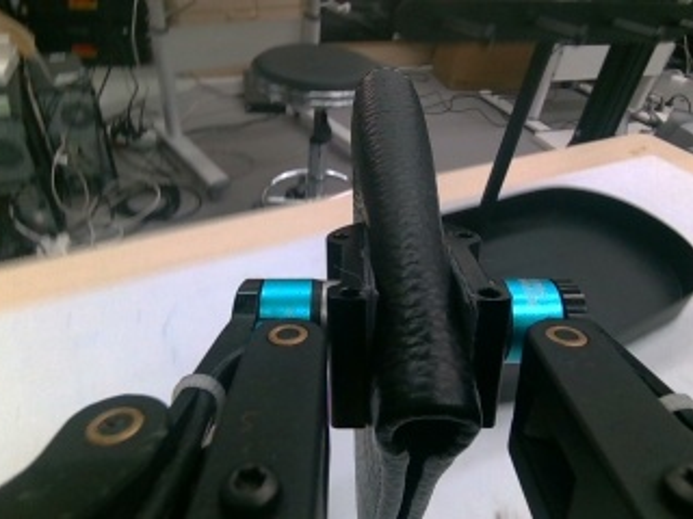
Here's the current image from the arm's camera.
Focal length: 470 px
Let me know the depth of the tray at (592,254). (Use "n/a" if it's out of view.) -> 0.41 meters
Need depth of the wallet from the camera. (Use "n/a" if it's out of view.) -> 0.10 meters
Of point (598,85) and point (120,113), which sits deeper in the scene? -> point (120,113)
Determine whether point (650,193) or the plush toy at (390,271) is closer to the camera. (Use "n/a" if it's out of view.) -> n/a
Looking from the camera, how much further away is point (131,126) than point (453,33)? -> 1.53 meters
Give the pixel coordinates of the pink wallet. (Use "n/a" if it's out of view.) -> n/a
